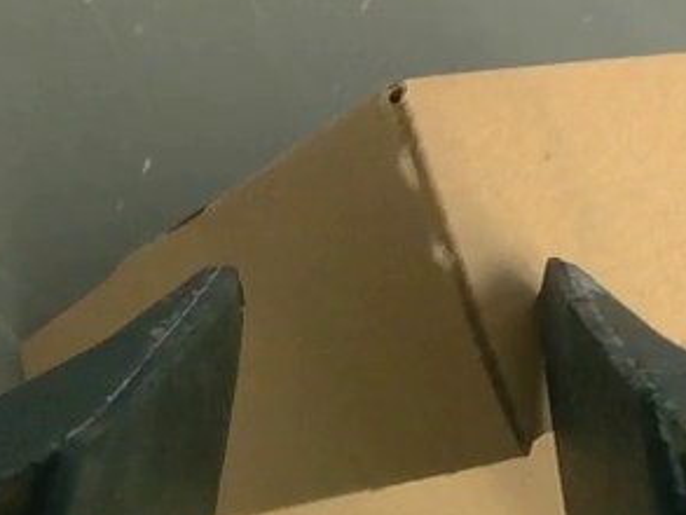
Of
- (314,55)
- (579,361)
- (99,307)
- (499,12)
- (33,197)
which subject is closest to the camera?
(579,361)

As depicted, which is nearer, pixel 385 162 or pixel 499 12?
pixel 385 162

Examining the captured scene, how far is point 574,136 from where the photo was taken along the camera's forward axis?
16.7cm

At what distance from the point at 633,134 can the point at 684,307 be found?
3.5 cm

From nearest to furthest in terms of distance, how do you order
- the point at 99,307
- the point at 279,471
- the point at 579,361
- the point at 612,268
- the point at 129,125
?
the point at 579,361, the point at 612,268, the point at 279,471, the point at 99,307, the point at 129,125

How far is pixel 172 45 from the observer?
1.122 feet

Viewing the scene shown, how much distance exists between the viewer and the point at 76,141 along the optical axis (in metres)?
0.31

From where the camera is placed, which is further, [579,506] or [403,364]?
[403,364]

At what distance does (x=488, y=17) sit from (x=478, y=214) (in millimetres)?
338

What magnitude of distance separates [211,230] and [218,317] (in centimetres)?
5.7

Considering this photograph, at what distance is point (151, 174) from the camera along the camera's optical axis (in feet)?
1.05

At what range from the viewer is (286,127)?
0.36 metres

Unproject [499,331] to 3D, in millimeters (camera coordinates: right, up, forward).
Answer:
(24, -11, 143)

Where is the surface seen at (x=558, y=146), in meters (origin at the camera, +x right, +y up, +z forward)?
(0.039, 0.020, 0.163)

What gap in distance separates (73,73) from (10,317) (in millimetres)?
88

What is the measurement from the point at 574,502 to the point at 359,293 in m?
0.05

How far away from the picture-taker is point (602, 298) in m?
0.13

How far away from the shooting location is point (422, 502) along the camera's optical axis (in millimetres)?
347

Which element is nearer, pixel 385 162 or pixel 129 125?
pixel 385 162

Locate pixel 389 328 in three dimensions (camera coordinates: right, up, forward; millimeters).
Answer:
(8, -12, 155)

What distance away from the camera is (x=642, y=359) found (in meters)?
0.10

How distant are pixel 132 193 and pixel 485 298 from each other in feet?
0.66

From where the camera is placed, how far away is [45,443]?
0.08 meters
